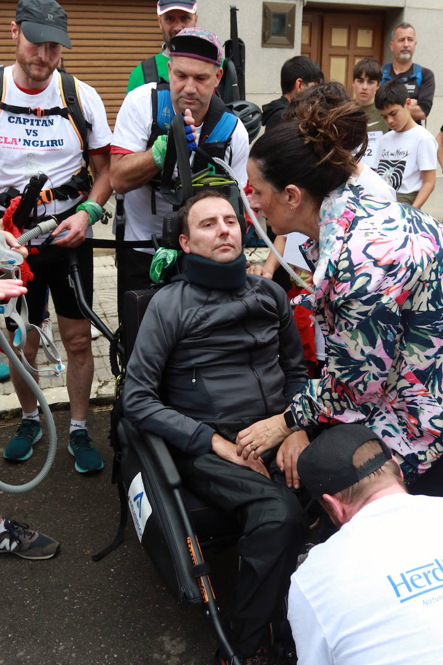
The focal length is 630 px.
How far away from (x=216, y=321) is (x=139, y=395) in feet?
1.36

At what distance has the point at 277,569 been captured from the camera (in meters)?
2.02

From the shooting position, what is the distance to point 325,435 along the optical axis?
1729mm

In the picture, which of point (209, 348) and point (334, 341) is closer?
point (334, 341)

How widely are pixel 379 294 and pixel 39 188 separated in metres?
1.76

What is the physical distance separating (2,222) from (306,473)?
1773 millimetres

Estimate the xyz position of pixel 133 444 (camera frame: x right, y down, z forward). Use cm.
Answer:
(-32, 41, 234)

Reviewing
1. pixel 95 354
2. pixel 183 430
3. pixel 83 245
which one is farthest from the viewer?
pixel 95 354

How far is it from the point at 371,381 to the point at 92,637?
144cm

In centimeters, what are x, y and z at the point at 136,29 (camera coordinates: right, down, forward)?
(-93, -329, 685)

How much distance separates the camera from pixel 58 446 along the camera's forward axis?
363 cm

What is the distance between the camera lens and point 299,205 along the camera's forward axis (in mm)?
1858

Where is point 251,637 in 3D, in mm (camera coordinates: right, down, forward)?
(95, 972, 2032)

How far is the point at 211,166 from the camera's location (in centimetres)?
283

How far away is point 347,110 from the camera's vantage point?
1.79 metres

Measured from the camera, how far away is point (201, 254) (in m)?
2.51

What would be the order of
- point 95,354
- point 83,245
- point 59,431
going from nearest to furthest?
point 83,245
point 59,431
point 95,354

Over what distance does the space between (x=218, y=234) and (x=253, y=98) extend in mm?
5564

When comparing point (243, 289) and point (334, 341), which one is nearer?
point (334, 341)

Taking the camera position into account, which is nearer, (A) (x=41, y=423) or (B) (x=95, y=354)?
(A) (x=41, y=423)

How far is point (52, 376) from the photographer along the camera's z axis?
2903 mm

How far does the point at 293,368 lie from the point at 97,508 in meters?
1.21

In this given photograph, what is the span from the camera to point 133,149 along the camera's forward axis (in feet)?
9.61
